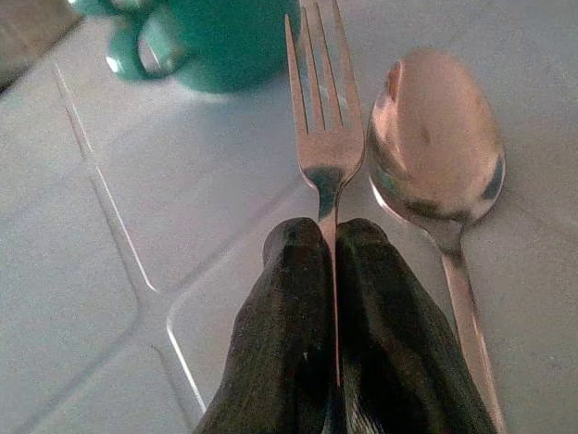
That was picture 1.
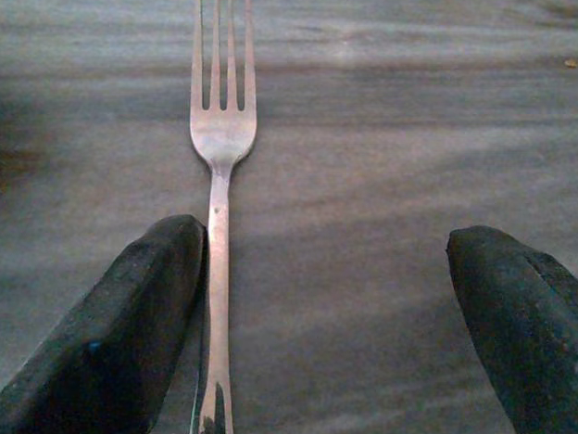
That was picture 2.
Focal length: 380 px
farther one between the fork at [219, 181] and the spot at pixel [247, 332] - the fork at [219, 181]
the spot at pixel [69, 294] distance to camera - 3 inches
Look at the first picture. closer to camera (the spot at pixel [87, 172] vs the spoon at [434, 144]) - the spoon at [434, 144]
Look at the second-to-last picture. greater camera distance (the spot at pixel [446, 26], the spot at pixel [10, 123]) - the spot at pixel [10, 123]
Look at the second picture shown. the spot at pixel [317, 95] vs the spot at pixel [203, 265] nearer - the spot at pixel [203, 265]
